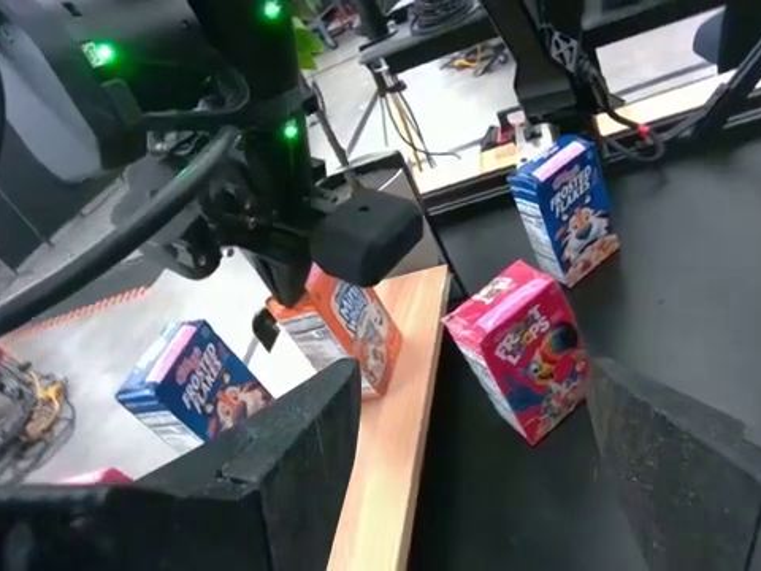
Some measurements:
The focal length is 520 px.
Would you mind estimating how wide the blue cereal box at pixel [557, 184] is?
3.2 inches
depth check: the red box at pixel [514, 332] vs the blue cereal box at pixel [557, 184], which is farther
The blue cereal box
